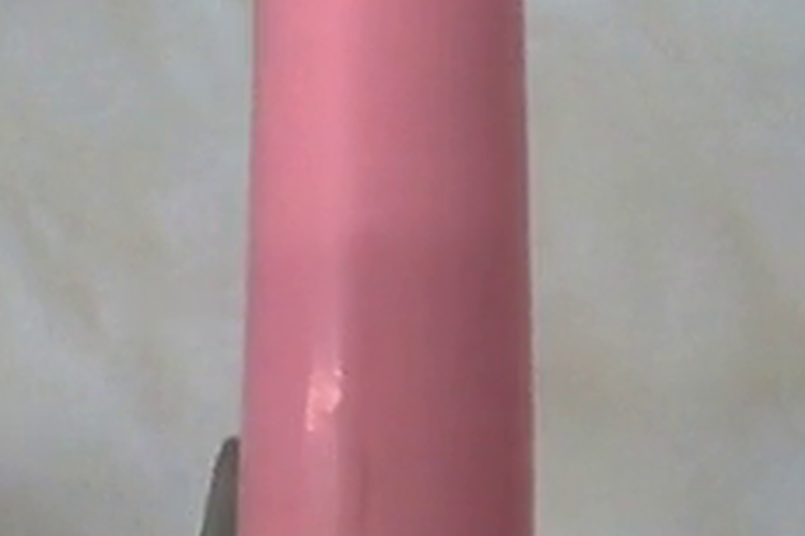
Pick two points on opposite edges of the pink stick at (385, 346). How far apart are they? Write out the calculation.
Actual span ≈ 1.2 cm
Edge pixels: (245, 344), (525, 349)
Span in pixels = sqrt((525 - 245)^2 + (349 - 344)^2) = 280 px
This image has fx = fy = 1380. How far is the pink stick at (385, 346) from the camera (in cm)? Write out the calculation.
Distance from the camera = focal length * actual span / span in pixels = 1380 * 1.2 / 280 = 5.9 cm
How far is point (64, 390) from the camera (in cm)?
29.4
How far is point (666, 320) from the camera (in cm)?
26.3
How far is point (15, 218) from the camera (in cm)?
30.5
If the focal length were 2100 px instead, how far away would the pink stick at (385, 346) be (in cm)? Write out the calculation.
Distance from the camera = focal length * actual span / span in pixels = 2100 * 1.2 / 280 = 9.0 cm
